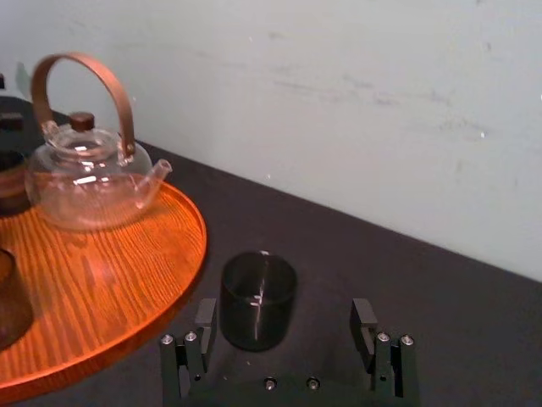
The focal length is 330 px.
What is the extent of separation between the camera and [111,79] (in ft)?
1.120

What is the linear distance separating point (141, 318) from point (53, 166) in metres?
0.205

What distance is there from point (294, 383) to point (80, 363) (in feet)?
0.647

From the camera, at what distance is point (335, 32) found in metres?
0.412

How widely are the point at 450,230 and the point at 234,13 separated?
0.422 meters

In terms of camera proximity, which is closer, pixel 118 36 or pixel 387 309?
pixel 387 309

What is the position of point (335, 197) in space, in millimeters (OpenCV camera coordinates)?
(96, -18, 508)

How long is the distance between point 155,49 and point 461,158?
495mm

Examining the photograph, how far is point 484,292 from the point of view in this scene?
15.30 inches

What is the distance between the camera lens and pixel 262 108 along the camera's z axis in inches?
19.84

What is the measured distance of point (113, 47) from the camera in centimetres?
59.3

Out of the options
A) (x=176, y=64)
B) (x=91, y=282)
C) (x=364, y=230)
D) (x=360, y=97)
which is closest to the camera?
(x=91, y=282)

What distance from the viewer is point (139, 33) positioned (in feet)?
1.817

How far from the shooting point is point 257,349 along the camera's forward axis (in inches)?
11.16

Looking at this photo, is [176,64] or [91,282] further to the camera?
[176,64]

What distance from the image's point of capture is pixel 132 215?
39.7cm

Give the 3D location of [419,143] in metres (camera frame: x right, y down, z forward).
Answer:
(0.186, -0.082, 0.421)

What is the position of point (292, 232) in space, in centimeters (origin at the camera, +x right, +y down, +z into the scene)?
(2.6, 3.2, 44.9)

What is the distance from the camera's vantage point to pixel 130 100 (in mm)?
627

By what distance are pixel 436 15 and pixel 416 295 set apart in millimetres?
307

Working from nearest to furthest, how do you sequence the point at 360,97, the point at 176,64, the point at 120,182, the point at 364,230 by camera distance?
the point at 120,182
the point at 360,97
the point at 364,230
the point at 176,64

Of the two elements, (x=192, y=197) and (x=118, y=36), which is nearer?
(x=192, y=197)

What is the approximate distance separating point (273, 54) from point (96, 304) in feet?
1.238
